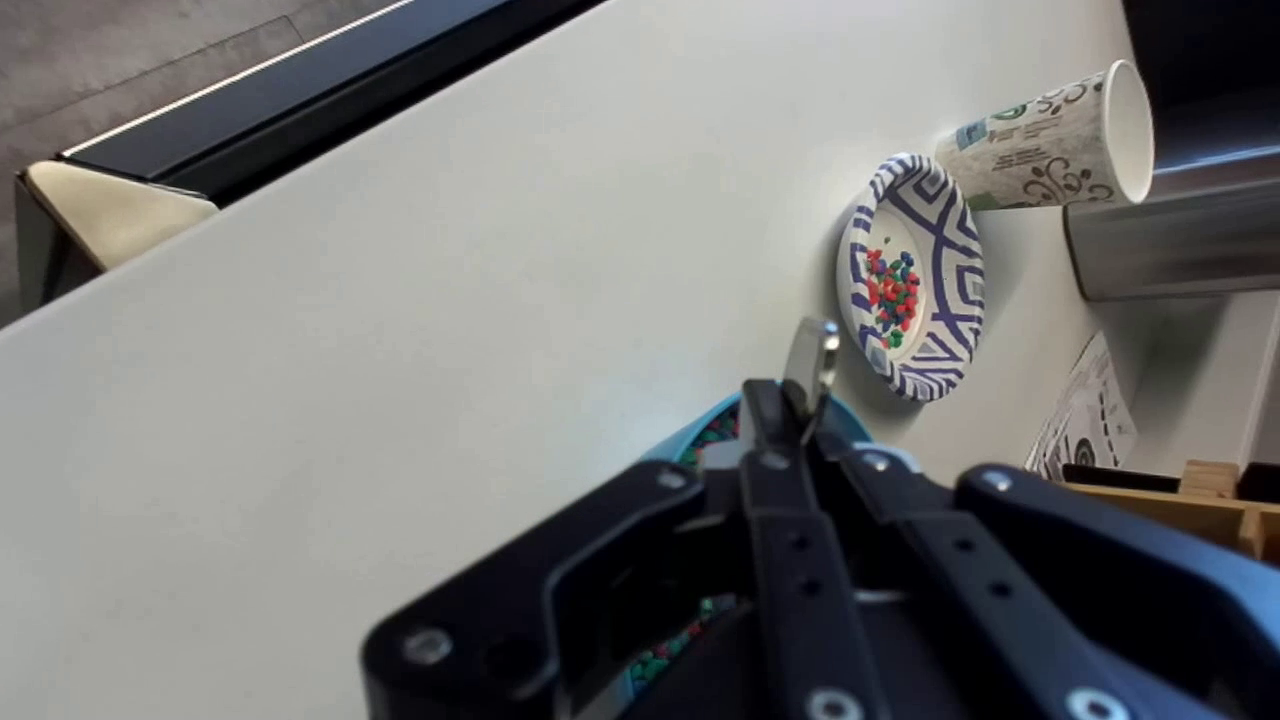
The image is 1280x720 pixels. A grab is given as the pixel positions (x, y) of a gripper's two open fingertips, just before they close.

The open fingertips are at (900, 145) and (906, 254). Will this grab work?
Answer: Yes

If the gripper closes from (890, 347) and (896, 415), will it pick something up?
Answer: Yes

